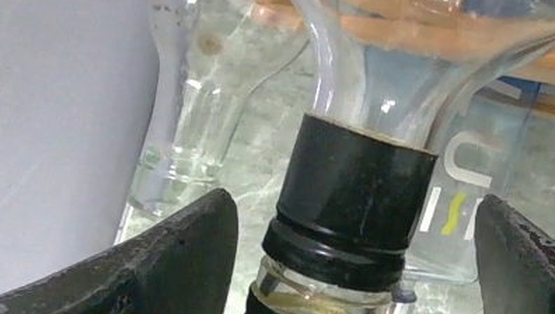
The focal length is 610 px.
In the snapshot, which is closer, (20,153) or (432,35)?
(432,35)

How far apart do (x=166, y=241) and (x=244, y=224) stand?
0.26 meters

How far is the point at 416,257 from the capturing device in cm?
23.7

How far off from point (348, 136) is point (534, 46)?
1.56 inches

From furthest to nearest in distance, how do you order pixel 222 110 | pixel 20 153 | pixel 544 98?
pixel 20 153, pixel 544 98, pixel 222 110

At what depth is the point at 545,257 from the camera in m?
0.09

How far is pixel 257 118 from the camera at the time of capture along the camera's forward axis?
1.189 ft

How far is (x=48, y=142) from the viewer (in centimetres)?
34.0

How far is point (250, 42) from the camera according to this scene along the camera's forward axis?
0.21 meters

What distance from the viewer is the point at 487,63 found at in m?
0.11

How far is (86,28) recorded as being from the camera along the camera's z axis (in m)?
0.33

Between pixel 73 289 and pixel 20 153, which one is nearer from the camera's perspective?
pixel 73 289

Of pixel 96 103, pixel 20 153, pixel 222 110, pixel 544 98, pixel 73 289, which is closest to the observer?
pixel 73 289

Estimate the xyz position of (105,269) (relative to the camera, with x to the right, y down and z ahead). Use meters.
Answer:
(-0.026, 0.017, 0.101)

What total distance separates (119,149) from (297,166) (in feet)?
0.96

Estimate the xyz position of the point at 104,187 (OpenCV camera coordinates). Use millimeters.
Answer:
(-103, 18, 394)

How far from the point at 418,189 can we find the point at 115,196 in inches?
12.29

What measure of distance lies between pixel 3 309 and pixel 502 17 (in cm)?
9.0

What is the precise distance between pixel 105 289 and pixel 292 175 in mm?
42

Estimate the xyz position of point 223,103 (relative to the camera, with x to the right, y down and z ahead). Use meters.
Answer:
(-0.018, -0.019, 0.215)

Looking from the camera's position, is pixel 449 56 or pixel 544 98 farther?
pixel 544 98

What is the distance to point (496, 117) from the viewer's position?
0.769 ft

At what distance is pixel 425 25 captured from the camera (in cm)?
10.6
